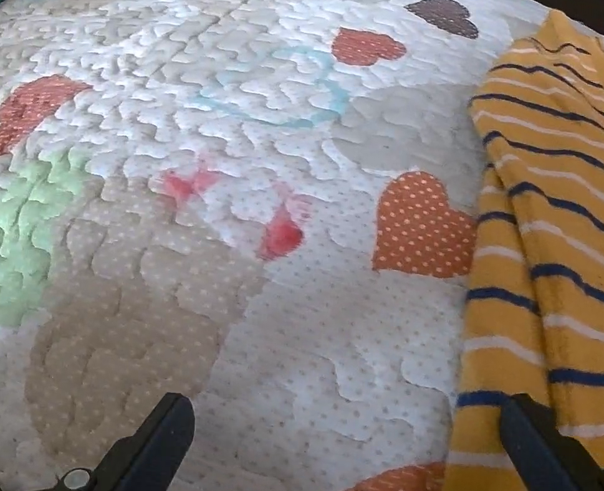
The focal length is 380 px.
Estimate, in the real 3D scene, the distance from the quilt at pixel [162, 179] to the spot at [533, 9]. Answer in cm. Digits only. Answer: 48.0
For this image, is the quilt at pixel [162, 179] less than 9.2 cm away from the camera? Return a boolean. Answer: False
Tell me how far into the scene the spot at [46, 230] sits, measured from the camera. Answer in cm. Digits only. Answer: 15.8
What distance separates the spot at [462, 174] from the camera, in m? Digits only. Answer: 0.188
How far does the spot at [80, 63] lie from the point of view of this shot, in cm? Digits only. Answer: 24.1
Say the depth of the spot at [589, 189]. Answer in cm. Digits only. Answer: 15.7
